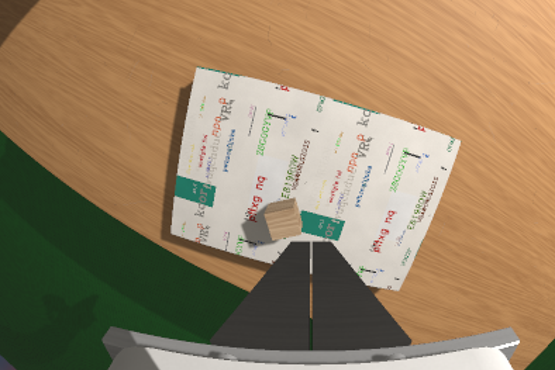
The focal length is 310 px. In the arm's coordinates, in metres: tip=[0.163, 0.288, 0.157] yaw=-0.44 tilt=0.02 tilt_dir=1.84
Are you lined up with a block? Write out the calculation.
Block: pixel (283, 218)
Spot straight below the gripper: (314, 160)
Gap right in the image: about -0.025 m
Gap up in the image: about -0.044 m
Image right, in the arm's axes = (cos(yaw), sin(yaw)) = (cos(-0.44), sin(-0.44)) = (0.905, -0.426)
Image up, in the arm's axes = (-sin(yaw), cos(yaw)) = (0.426, 0.905)
Move = gap right * image right + gap up * image up = -0.025 * (0.905, -0.426) + (-0.044) * (0.426, 0.905) = (-0.041, -0.029) m
Target = tip + move = (0.163, 0.288) + (-0.041, -0.029) = (0.122, 0.259) m
Distance to move = sqrt((-0.041)^2 + (-0.029)^2) = 0.050 m
Lined up (within 0.02 m)? 0.050 >= 0.02, so no
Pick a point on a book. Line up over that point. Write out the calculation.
Book: pixel (310, 161)
Spot straight below the gripper: (314, 160)
Gap right in the image: about -0.003 m
Gap up in the image: about 0.000 m
Image right, in the arm's axes = (cos(yaw), sin(yaw)) = (cos(-0.44), sin(-0.44)) = (0.905, -0.426)
Image up, in the arm's axes = (-sin(yaw), cos(yaw)) = (0.426, 0.905)
Move = gap right * image right + gap up * image up = -0.003 * (0.905, -0.426) + 0.000 * (0.426, 0.905) = (-0.003, 0.001) m
Target = tip + move = (0.163, 0.288) + (-0.003, 0.001) = (0.160, 0.289) m
Distance to move = sqrt((-0.003)^2 + 0.001^2) = 0.003 m
Lined up to begin with (within 0.02 m)? 0.003 < 0.02, so yes
